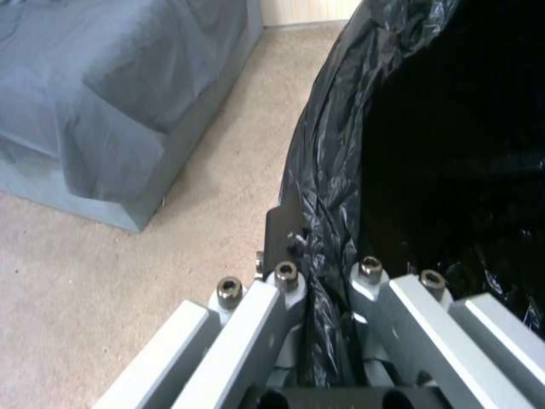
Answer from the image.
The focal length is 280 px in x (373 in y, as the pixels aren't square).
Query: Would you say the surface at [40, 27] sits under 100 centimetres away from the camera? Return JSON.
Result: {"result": true}
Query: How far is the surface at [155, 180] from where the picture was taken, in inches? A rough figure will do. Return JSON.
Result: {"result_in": 26}
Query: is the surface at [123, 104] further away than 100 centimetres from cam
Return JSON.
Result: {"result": false}
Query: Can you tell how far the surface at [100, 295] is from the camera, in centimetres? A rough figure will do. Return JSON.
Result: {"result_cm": 59}
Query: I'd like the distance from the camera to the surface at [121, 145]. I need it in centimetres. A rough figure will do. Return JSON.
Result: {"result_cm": 48}
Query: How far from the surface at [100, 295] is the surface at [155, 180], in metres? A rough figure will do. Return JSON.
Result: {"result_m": 0.22}
